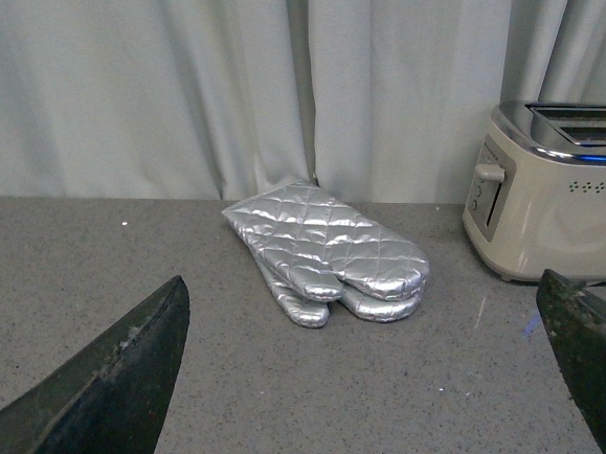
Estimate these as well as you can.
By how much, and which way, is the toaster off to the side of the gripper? Right: 24.7 cm
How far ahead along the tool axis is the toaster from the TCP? 30.7 cm
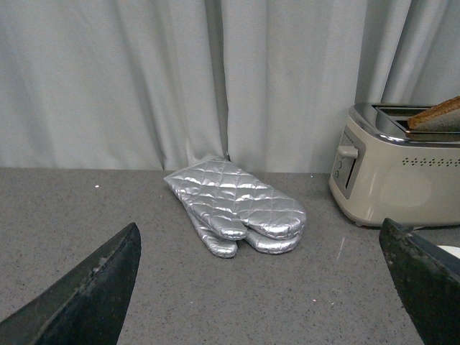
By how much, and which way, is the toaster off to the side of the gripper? Right: 24.8 cm
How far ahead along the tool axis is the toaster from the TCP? 30.8 cm
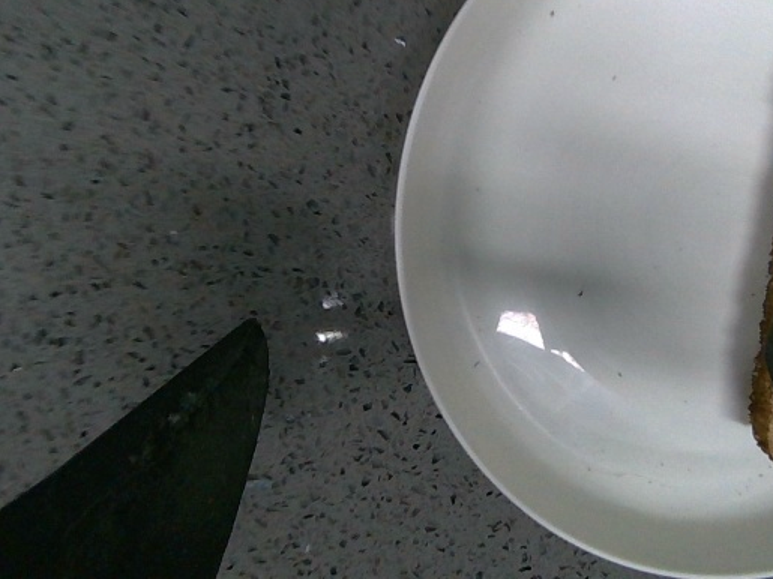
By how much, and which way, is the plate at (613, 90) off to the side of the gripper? Right: 3.2 cm
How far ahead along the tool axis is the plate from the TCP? 7.7 cm
